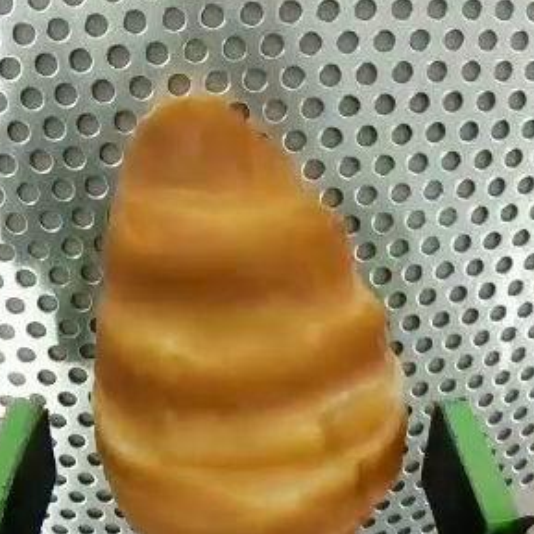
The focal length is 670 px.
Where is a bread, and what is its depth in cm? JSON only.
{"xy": [250, 403], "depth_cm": 11.7}
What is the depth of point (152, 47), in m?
0.14
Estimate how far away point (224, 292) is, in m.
0.12
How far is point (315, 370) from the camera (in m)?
0.12
